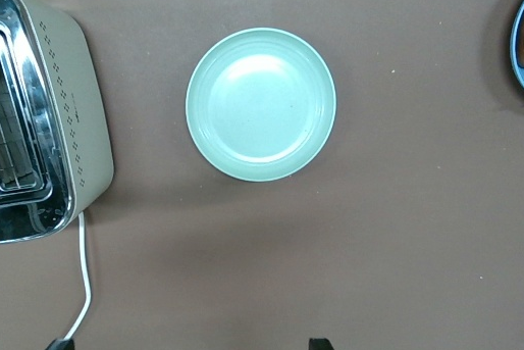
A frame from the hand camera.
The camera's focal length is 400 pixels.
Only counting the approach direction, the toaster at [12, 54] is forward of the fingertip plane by 206 mm.
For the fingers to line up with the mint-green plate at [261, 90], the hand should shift 68 mm to the right.
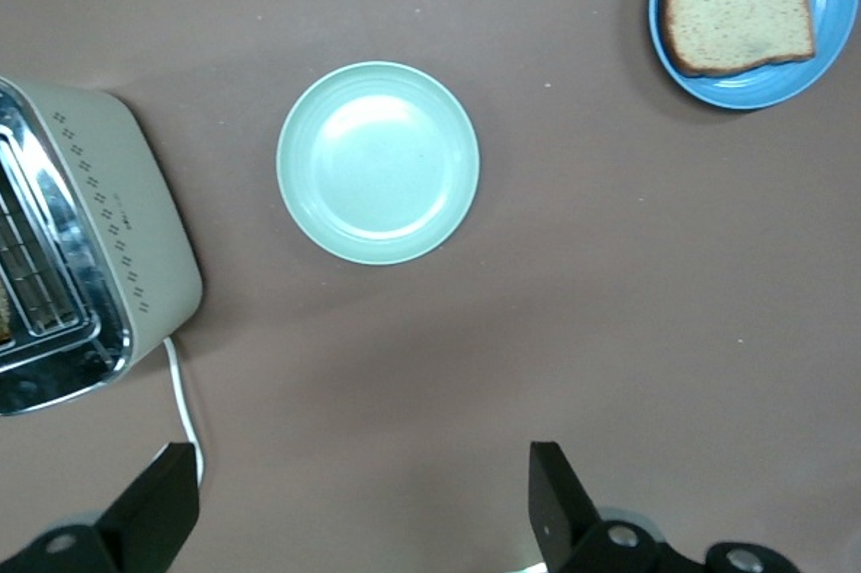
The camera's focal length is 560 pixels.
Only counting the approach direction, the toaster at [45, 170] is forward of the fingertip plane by 241 mm.
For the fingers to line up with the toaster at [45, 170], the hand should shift 243 mm to the left.
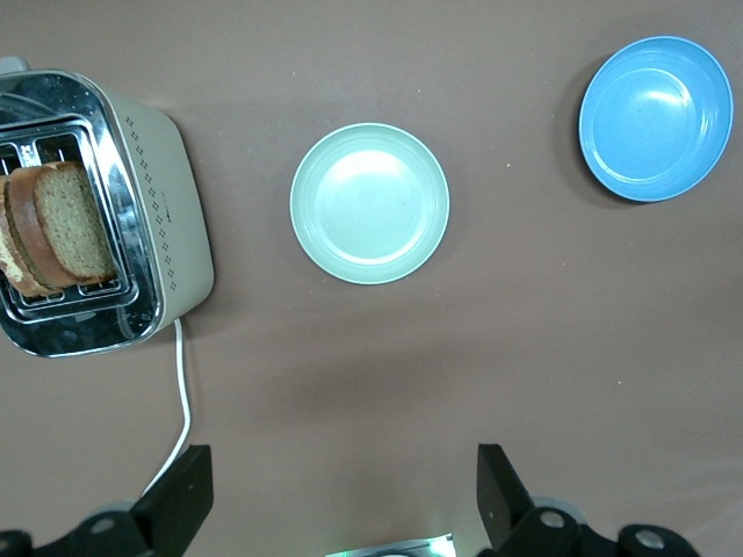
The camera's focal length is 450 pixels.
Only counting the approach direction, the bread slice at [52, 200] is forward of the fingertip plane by 214 mm.
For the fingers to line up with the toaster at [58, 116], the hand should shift 259 mm to the left.
